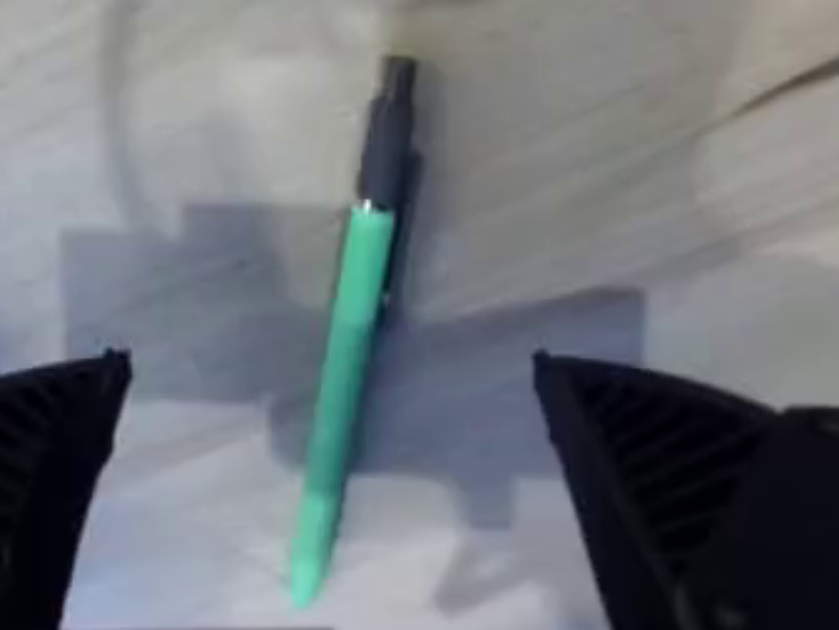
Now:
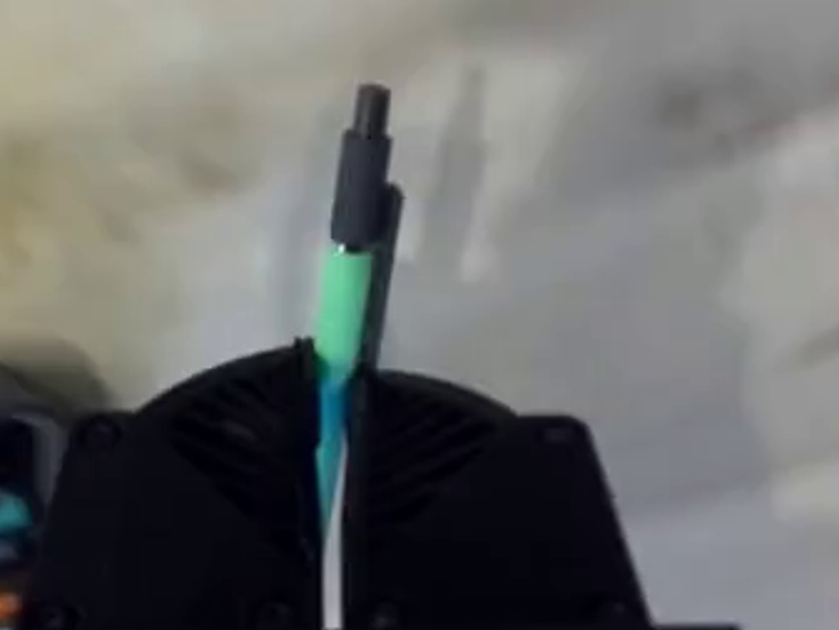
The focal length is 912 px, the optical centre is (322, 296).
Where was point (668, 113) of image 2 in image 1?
out of view
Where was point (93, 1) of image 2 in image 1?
out of view
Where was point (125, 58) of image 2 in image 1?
out of view
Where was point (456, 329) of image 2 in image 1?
[286, 102]
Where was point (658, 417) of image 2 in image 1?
[557, 200]
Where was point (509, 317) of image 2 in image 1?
[354, 79]
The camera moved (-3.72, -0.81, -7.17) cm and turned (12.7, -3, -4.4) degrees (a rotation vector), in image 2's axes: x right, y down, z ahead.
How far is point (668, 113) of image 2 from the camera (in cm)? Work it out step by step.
Match in image 1: out of view, so can't triangulate
Depth: about 26.4 cm
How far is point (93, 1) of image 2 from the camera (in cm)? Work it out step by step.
Match in image 1: out of view, so can't triangulate
Depth: about 29.0 cm
